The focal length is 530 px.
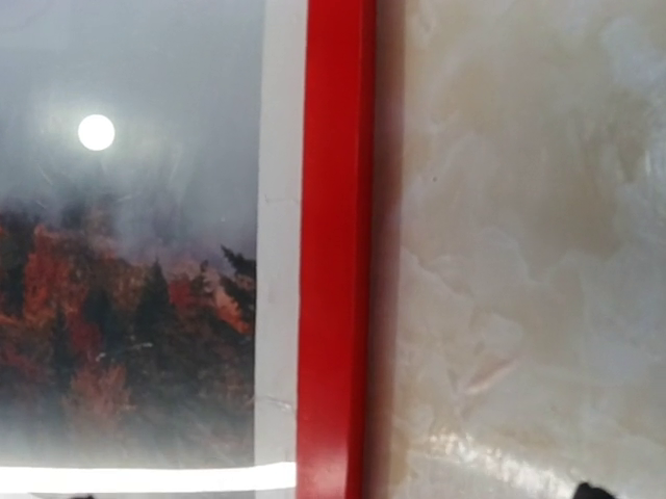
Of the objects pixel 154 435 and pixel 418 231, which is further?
pixel 154 435

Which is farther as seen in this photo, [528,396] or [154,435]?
[154,435]

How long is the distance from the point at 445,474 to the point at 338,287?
0.237 feet

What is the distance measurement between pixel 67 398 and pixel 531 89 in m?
0.24

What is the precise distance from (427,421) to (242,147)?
12.1 cm

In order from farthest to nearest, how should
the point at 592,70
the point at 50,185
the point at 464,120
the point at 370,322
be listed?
the point at 50,185 > the point at 370,322 > the point at 464,120 > the point at 592,70

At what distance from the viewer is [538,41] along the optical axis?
137 mm

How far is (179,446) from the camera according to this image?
0.22m

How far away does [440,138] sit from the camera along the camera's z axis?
0.17 metres

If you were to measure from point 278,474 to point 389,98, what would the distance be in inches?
6.09

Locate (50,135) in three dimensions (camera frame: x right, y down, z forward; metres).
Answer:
(-0.132, -0.055, 0.233)

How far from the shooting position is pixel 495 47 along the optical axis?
5.88 inches

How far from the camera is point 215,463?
0.22 m

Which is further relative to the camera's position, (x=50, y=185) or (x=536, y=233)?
(x=50, y=185)

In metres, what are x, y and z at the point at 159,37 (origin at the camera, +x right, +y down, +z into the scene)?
(-0.071, -0.090, 0.211)

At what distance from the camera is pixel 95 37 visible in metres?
0.22

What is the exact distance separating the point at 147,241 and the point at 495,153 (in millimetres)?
142

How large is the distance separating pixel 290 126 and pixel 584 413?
0.14 meters

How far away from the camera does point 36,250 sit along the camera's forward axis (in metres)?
0.24

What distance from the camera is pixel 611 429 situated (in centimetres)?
12.1

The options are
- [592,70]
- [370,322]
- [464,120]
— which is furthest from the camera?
[370,322]

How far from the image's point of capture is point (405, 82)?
0.18 meters

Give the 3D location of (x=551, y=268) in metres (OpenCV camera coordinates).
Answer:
(0.060, 0.005, 0.136)
